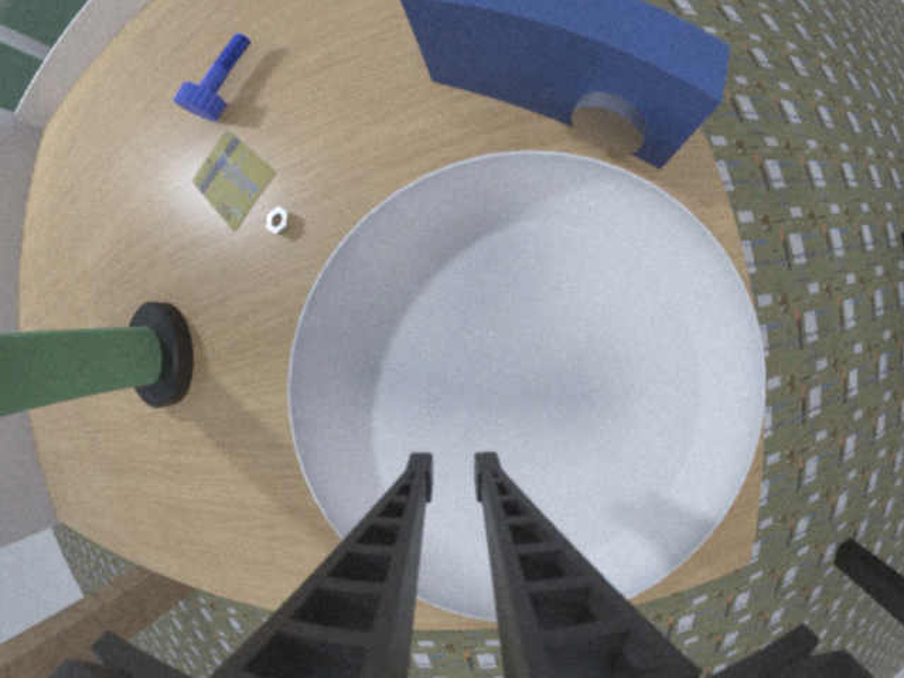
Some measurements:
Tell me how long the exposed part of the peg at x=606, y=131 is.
About 1cm.
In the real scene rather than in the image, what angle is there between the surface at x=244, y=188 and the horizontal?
About 0 degrees.
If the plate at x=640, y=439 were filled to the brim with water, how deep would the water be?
About 3cm.
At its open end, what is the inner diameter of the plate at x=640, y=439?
About 26cm.
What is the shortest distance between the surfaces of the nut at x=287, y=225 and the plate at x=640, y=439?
About 6cm.
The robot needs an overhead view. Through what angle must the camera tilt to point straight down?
About 10 degrees.
